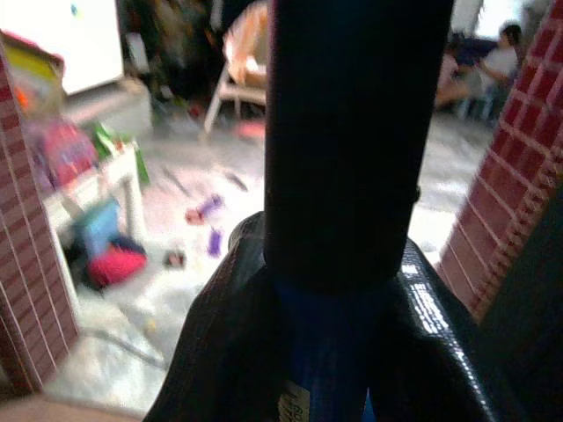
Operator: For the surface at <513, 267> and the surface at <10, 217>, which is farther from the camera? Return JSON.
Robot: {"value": "surface at <10, 217>"}
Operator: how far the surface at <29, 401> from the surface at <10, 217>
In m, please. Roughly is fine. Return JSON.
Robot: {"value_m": 0.49}
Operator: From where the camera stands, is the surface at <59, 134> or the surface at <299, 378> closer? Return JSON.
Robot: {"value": "surface at <299, 378>"}
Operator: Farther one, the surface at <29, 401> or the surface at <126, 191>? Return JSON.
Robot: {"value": "surface at <126, 191>"}
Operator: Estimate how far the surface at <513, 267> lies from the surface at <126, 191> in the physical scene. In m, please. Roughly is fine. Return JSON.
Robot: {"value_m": 1.20}
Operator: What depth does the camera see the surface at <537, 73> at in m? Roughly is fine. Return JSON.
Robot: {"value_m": 0.55}
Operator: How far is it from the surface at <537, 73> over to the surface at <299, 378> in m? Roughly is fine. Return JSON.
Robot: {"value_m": 0.66}
